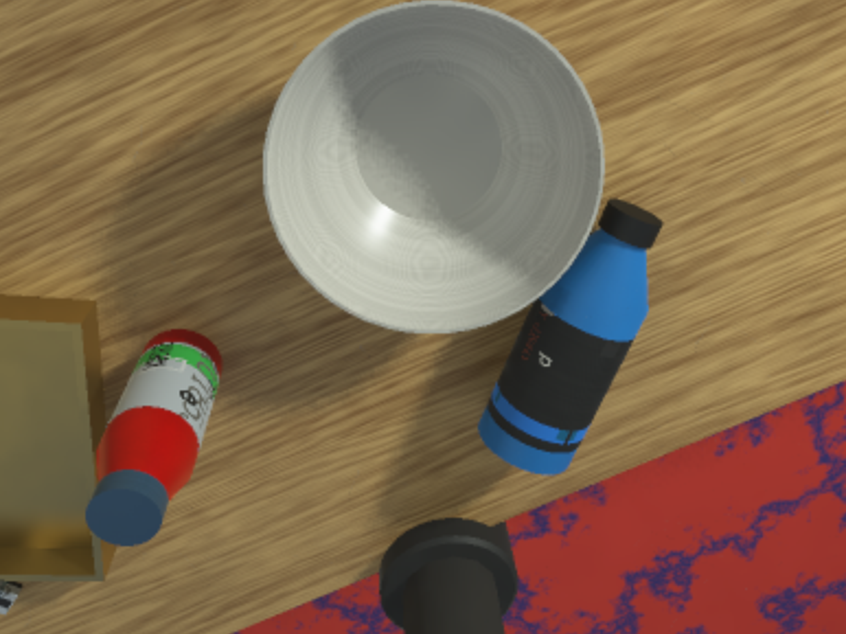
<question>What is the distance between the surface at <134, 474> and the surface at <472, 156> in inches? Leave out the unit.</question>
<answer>8.5</answer>
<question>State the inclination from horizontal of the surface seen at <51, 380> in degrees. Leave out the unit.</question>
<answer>0</answer>
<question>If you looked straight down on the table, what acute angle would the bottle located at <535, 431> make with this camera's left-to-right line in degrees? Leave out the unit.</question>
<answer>70</answer>
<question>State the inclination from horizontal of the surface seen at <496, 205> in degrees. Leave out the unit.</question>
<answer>40</answer>
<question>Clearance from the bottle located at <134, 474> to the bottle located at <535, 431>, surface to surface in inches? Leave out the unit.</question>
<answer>5.6</answer>
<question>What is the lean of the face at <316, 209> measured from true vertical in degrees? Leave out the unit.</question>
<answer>39</answer>
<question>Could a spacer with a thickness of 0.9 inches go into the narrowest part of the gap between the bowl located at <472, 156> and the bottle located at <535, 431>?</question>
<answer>no</answer>
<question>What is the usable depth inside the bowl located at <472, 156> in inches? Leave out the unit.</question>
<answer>2.0</answer>
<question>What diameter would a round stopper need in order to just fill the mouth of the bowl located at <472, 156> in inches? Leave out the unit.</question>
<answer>5.8</answer>
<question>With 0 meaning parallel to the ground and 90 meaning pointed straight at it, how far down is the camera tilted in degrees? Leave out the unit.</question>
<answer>63</answer>
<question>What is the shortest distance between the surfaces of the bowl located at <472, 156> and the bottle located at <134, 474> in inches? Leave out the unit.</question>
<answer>3.3</answer>
